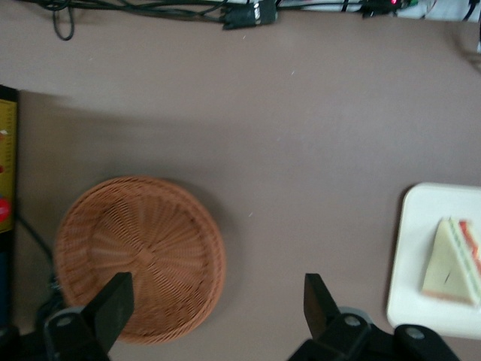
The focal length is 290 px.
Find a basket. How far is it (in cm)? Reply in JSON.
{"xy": [139, 256], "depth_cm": 52.7}
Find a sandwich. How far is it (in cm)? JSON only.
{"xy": [451, 263], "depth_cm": 48.0}
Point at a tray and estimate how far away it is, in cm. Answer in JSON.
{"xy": [409, 263], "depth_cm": 51.7}
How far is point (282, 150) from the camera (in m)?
0.511
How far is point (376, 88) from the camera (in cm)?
49.3
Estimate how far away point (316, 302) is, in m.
0.121
